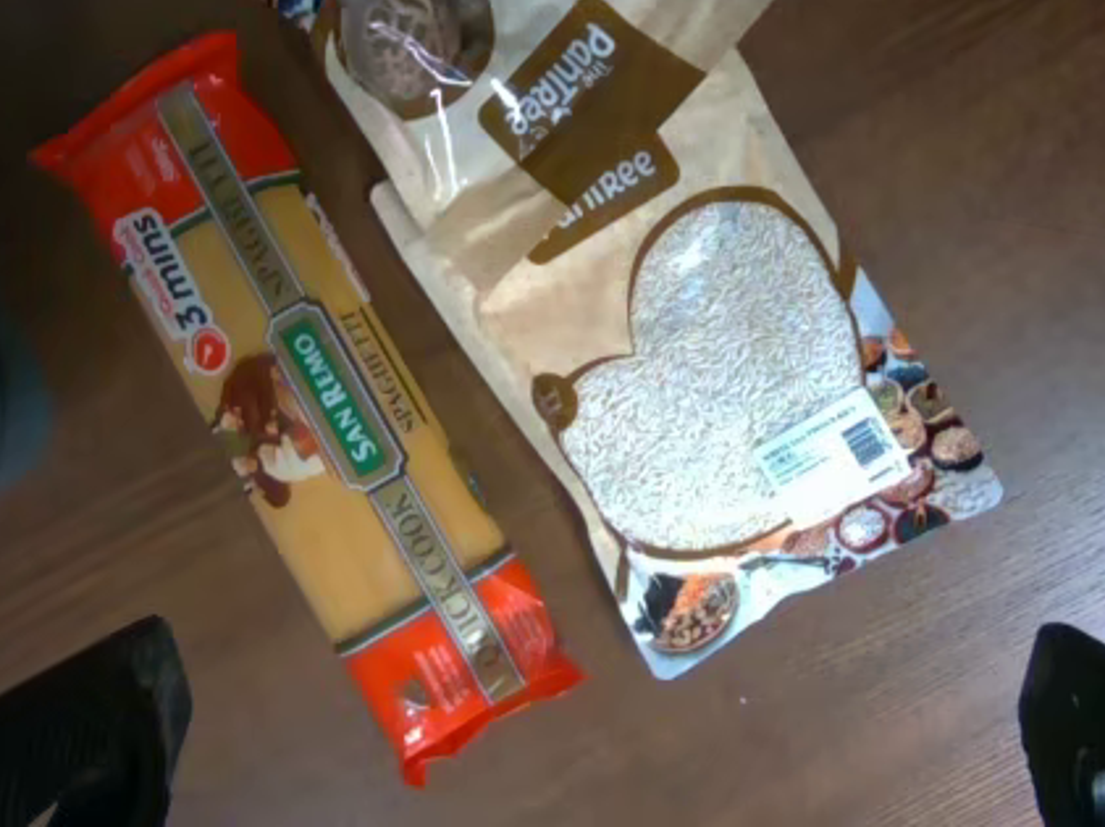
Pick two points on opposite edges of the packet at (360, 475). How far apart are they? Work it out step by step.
Actual size ≈ 29.7 cm
Edges: (127, 87), (503, 713)
Size in pixels = √((503 − 127)² + (713 − 87)²) = 730 px
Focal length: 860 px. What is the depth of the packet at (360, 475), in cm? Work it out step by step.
Depth = focal length × actual size / size in pixels = 860 × 29.7 / 730 = 35.0 cm
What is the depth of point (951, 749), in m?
0.346
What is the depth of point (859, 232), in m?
0.342
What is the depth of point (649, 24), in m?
0.327
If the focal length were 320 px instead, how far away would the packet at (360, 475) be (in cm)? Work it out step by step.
Depth = focal length × actual size / size in pixels = 320 × 29.7 / 730 = 13.0 cm
